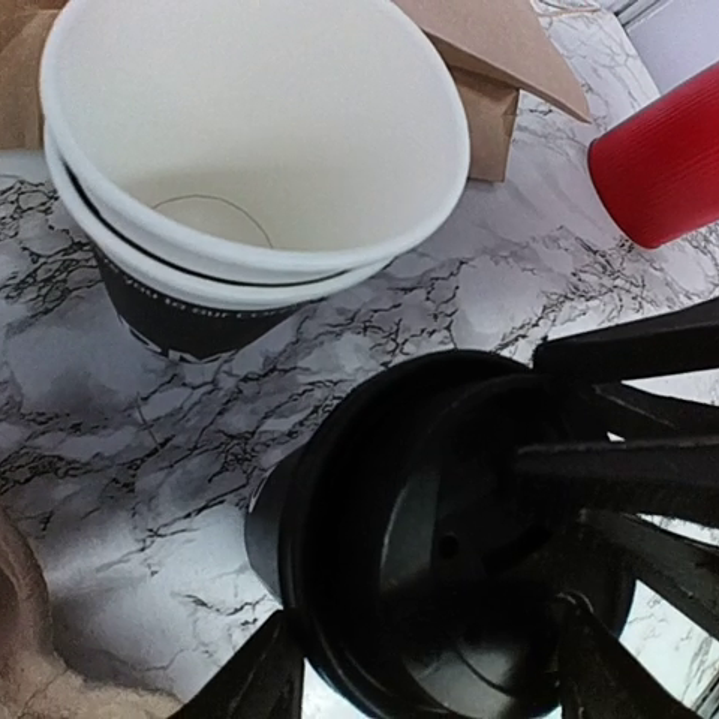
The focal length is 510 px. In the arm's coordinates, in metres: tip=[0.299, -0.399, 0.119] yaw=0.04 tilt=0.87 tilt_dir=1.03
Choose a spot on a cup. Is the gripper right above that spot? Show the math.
Cup: pixel (268, 141)
Spot straight below the gripper: (430, 632)
Offset right in the image ~ -0.032 m
Offset up in the image ~ 0.135 m
Image right, in the arm's axes = (cos(yaw), sin(yaw)) = (cos(0.04), sin(0.04)) = (0.999, 0.040)
Image up, in the arm's axes = (-sin(yaw), cos(yaw)) = (-0.040, 0.999)
Move = offset right * image right + offset up * image up = -0.032 * (0.999, 0.040) + 0.135 * (-0.040, 0.999) = (-0.037, 0.134) m
Goal = tip + move = (0.299, -0.399) + (-0.037, 0.134) = (0.262, -0.265) m
Distance to move = sqrt((-0.037)**2 + 0.134**2) = 0.139 m
Lined up (within 0.02 m)? 0.139 >= 0.02, so no
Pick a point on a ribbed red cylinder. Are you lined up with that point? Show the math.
Ribbed red cylinder: pixel (701, 156)
Spot straight below the gripper: (430, 632)
Offset right in the image ~ 0.234 m
Offset up in the image ~ 0.239 m
Image right, in the arm's axes = (cos(yaw), sin(yaw)) = (cos(0.04), sin(0.04)) = (0.999, 0.040)
Image up, in the arm's axes = (-sin(yaw), cos(yaw)) = (-0.040, 0.999)
Move = offset right * image right + offset up * image up = 0.234 * (0.999, 0.040) + 0.239 * (-0.040, 0.999) = (0.224, 0.248) m
Goal = tip + move = (0.299, -0.399) + (0.224, 0.248) = (0.523, -0.151) m
Distance to move = sqrt(0.224**2 + 0.248**2) = 0.334 m
Lined up (within 0.02 m)? 0.334 >= 0.02, so no
